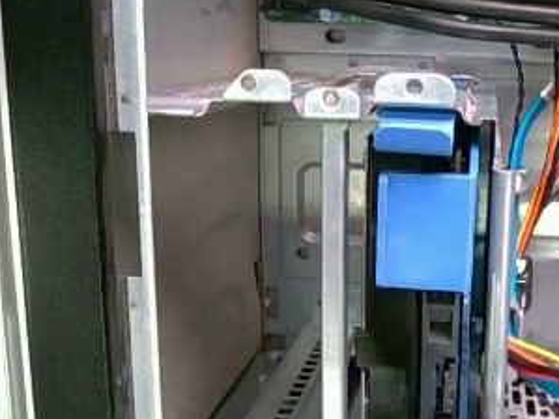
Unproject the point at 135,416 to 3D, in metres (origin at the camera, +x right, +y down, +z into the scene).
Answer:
(-0.032, 0.047, 0.179)

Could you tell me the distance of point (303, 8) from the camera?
289 mm

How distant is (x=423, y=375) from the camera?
173 mm

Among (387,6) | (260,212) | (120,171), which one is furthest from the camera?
(260,212)

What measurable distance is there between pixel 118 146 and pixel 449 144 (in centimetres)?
7.0

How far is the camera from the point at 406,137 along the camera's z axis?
152 mm

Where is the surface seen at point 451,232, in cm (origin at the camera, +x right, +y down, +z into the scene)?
(3.8, 0.5, 15.9)

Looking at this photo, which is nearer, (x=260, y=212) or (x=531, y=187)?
(x=531, y=187)

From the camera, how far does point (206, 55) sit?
0.859ft

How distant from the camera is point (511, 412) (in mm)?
288

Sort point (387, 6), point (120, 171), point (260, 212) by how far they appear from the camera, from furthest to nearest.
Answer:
point (260, 212) > point (387, 6) > point (120, 171)

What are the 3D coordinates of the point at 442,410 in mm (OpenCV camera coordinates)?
(39, 48, 175)

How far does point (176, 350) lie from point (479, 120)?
125 millimetres

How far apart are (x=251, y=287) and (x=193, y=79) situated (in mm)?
100

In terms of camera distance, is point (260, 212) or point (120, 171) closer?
point (120, 171)

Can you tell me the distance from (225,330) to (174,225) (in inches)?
2.41

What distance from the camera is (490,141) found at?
167 mm

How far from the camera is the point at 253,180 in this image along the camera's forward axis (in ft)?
1.05

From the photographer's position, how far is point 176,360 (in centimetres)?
23.7

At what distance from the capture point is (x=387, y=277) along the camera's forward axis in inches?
6.46

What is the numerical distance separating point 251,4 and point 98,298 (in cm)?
17.1

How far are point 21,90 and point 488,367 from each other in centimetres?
12.1
